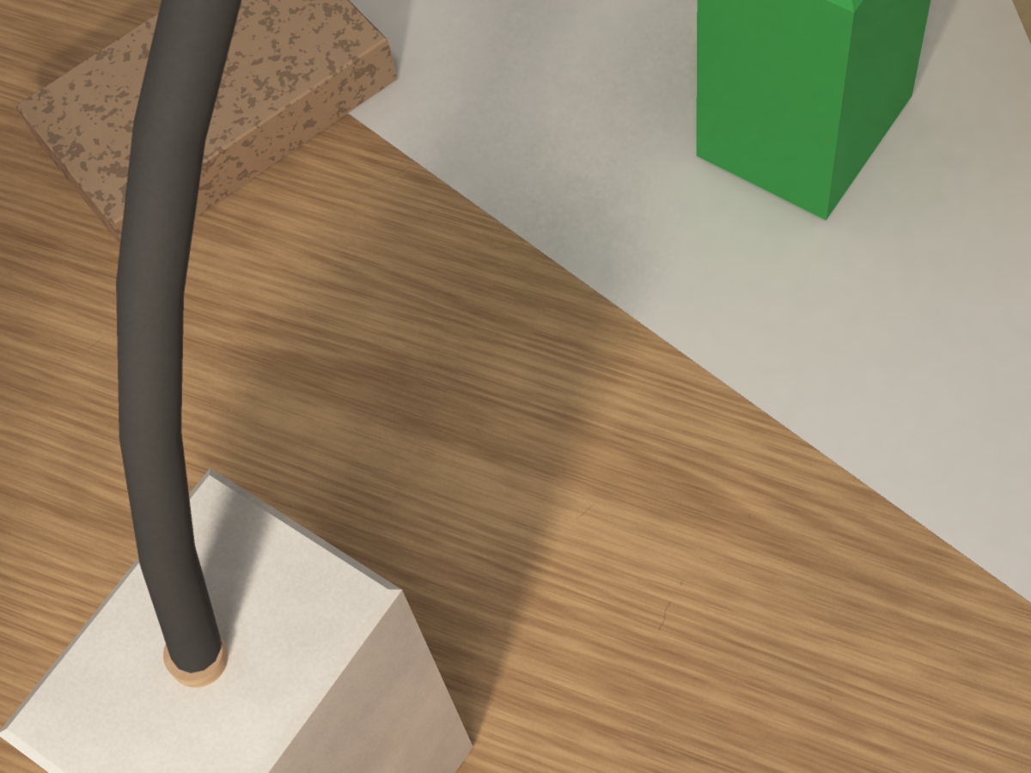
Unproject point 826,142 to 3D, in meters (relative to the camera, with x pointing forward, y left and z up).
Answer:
(0.525, -0.097, 0.076)

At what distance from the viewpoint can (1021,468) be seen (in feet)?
1.700

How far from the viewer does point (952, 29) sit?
23.38 inches

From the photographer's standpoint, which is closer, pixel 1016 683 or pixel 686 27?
pixel 1016 683

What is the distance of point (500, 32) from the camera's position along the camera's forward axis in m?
0.612

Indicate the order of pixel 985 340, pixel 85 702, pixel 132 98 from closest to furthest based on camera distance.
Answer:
pixel 85 702
pixel 985 340
pixel 132 98

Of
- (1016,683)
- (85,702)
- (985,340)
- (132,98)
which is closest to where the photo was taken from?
(85,702)

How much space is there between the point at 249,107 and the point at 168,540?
0.286 metres

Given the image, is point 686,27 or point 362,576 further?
point 686,27

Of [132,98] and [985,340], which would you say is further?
[132,98]

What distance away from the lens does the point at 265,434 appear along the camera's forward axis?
0.548 meters

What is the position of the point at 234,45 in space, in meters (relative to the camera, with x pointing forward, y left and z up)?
(0.590, 0.099, 0.119)

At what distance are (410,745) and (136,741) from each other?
0.095 metres

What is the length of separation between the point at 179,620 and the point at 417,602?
179 millimetres

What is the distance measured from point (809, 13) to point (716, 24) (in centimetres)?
3.9

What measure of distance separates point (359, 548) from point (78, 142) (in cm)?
17.6

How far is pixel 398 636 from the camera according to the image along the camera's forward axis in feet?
1.265

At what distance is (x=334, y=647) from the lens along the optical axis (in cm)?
36.6

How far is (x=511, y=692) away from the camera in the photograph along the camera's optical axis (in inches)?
19.75

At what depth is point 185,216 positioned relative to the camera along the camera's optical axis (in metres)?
0.267

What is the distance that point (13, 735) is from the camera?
0.364 m

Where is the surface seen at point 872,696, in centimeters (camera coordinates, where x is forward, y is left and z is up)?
(49.1, -10.4, -9.1)
